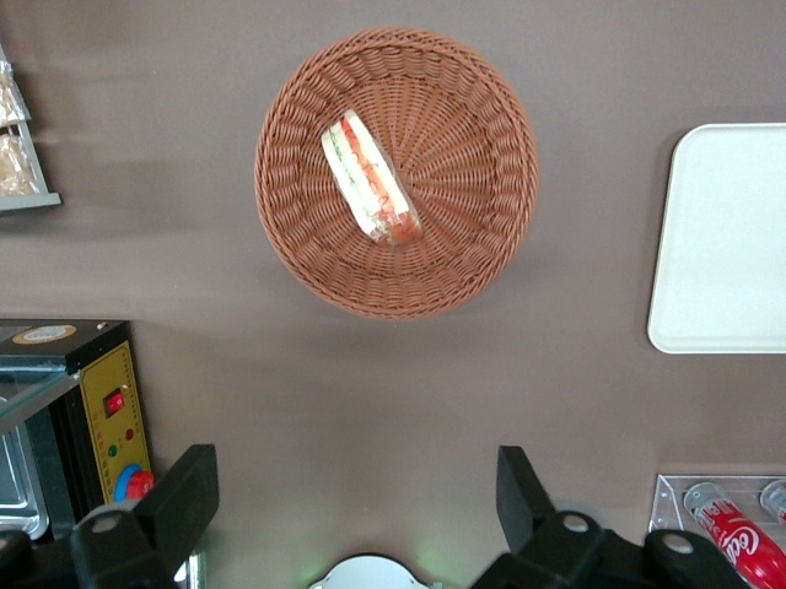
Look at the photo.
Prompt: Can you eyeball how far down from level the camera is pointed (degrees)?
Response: 74

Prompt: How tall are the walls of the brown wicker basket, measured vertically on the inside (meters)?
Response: 0.043

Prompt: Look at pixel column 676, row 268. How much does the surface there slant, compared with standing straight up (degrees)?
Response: 90

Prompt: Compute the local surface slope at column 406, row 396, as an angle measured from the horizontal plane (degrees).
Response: 0

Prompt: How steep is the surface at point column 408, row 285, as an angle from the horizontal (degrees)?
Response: 52

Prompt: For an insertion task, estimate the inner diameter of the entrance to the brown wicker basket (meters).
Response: 0.273

